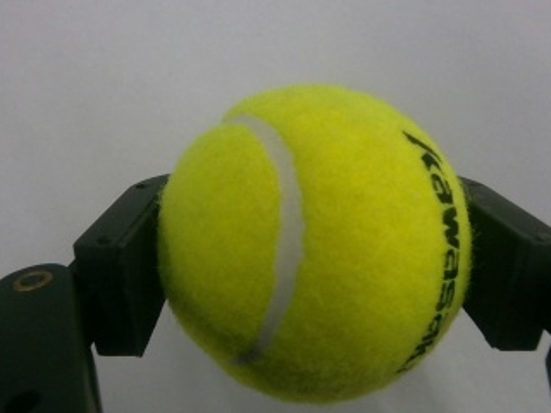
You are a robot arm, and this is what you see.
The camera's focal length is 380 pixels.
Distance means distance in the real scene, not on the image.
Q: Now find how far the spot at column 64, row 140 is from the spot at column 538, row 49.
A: Roughly 204 millimeters
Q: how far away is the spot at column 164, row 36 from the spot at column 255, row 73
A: Roughly 45 millimeters
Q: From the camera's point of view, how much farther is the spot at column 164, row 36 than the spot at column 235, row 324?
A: Roughly 96 millimeters
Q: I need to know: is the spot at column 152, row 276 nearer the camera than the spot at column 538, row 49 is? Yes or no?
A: Yes
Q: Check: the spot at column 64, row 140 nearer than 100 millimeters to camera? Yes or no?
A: No
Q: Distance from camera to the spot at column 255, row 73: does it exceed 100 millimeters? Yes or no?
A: Yes
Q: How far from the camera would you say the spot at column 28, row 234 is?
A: Roughly 152 millimeters
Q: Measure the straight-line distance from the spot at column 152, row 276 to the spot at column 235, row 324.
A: Roughly 26 millimeters
